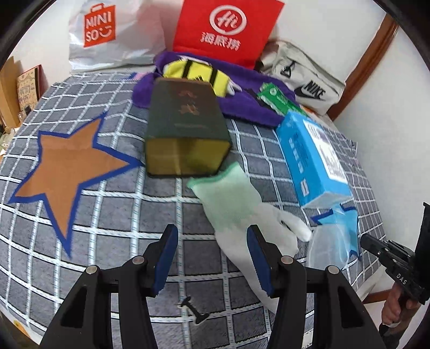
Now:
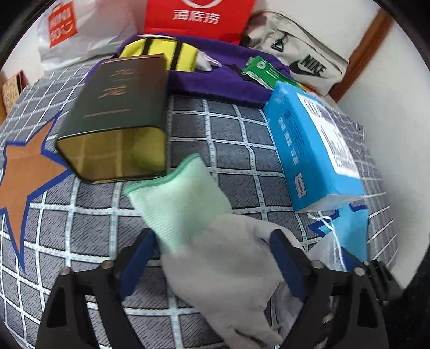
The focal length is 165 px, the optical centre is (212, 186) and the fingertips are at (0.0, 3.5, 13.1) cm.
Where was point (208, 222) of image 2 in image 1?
[249, 209]
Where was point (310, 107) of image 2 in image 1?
[312, 131]
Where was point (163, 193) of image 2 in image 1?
[217, 187]
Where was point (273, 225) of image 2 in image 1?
[290, 214]
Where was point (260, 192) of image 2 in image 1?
[277, 191]
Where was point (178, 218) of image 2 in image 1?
[230, 206]
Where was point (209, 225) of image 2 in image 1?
[250, 211]
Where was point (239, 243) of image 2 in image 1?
[270, 222]
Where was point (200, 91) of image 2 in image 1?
[231, 113]
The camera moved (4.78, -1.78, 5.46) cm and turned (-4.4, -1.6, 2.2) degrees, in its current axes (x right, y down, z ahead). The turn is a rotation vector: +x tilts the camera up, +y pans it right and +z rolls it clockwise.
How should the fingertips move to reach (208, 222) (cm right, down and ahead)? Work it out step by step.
Same point in image 1: (249, 209)
Lens distortion: small
Corrected for the turn = (249, 209) rotated by (4.4, 1.6, -2.2) degrees = (254, 195)
Shift in x = 254 − 208 = 46 px
Pixels from centre = 254 − 212 = 42 px
Depth = (focal length × move right − pixels from centre × move ahead) ÷ shift = (165 × 4.78 − 42 × 5.46) ÷ 46 = (788.7 − 229.32) ÷ 46 = 559.38 ÷ 46 = 12.2 cm
Right of the camera = (x − centre x) × depth ÷ focal length = (208 − 212) × 12.2 ÷ 165 = -0.3 cm
Down from the camera = (y − centre y) × depth ÷ focal length = (222 − 186) × 12.2 ÷ 165 = 2.7 cm
From the fingertips = (right, down, depth) − fingertips = (-0.3, 2.7, 12.2) − (0.0, 3.5, 13.1) = (-0.3, -0.8, -0.9) cm
Between the fingers? yes
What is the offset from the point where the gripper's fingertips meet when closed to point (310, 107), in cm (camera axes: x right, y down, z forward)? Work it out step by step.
Same point in image 1: (312, 131)
Lens distortion: too large to triangulate
Depth by eye ≈ 15.4 cm
Right of the camera ≈ 11.6 cm
Down from the camera ≈ -9.3 cm
From the fingertips = (right, down, depth) − fingertips = (11.6, -9.3, 15.4) − (0.0, 3.5, 13.1) = (11.6, -12.8, 2.3) cm
Between the fingers? no
